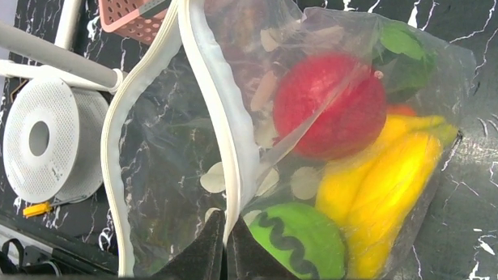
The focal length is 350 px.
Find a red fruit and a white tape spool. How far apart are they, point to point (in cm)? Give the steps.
Red fruit: pixel (344, 131), depth ≈ 24.9 cm
White tape spool: pixel (56, 117), depth ≈ 51.6 cm
Difference in the image plane ≈ 34.1 cm
Depth difference = 51.6 - 24.9 = 26.7 cm
Distance = √(difference in the image plane² + depth difference²) = √(34.1² + 26.7²) = 43.3 cm
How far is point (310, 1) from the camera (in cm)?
40.2
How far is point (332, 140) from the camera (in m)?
0.25
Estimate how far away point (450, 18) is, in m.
0.33
